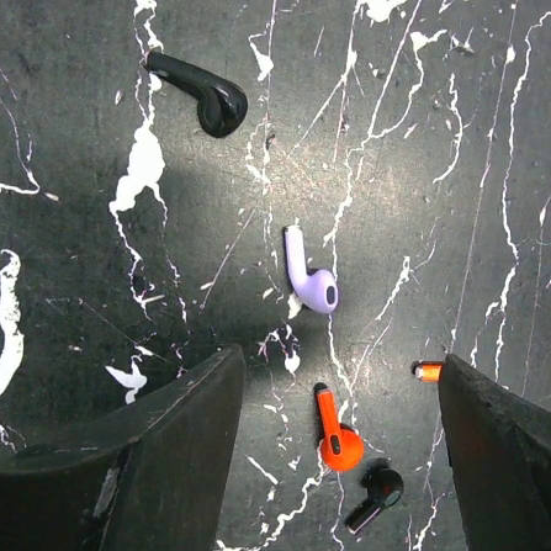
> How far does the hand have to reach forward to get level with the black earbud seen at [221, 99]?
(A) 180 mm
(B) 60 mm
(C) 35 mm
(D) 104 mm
(B)
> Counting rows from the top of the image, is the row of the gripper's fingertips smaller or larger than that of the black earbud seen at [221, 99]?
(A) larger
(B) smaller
(A)
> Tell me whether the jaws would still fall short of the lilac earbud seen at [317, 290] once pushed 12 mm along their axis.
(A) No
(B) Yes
(B)
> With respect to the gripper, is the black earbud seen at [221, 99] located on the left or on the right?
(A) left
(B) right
(A)
